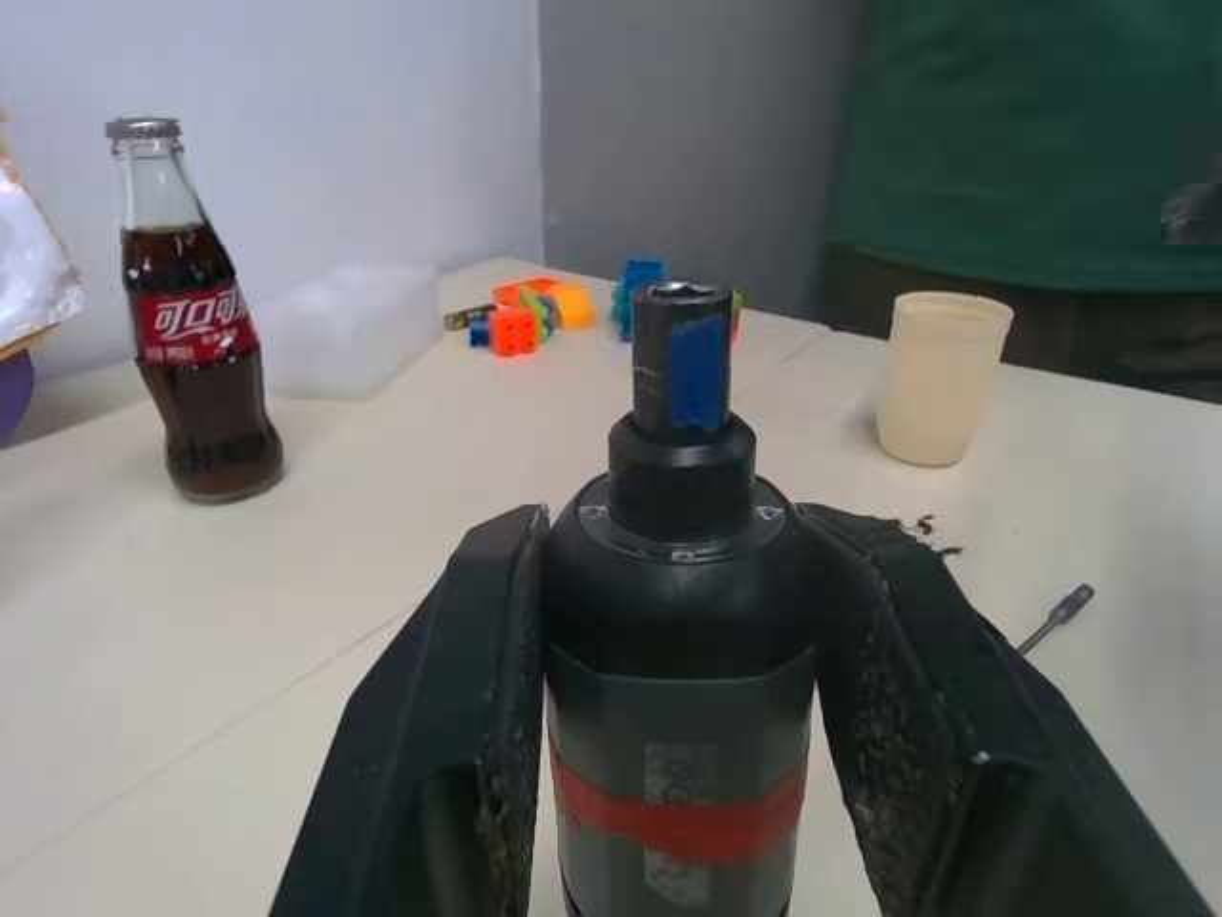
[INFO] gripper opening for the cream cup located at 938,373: 5.9 centimetres
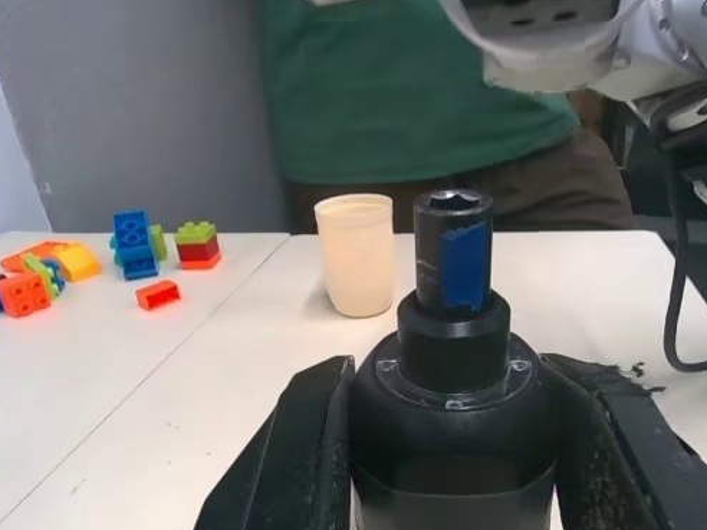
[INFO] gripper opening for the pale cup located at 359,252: 5.6 centimetres
